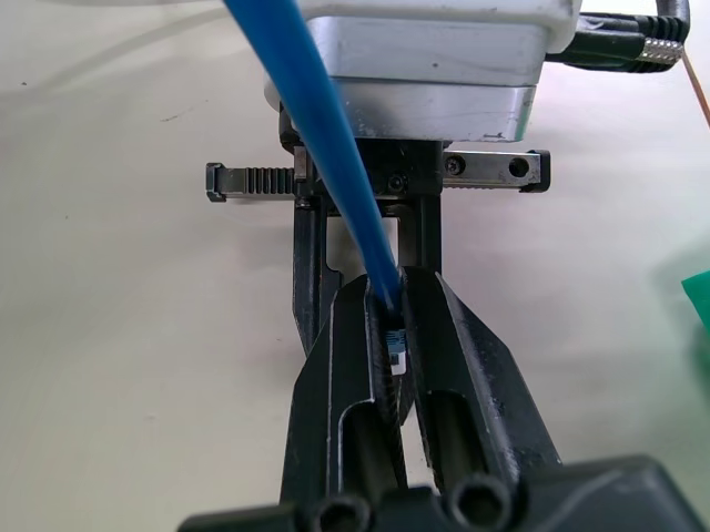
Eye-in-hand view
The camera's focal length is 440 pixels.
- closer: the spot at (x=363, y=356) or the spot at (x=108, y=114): The spot at (x=363, y=356)
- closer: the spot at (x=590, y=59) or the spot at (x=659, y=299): The spot at (x=590, y=59)
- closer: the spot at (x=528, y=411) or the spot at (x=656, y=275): The spot at (x=528, y=411)
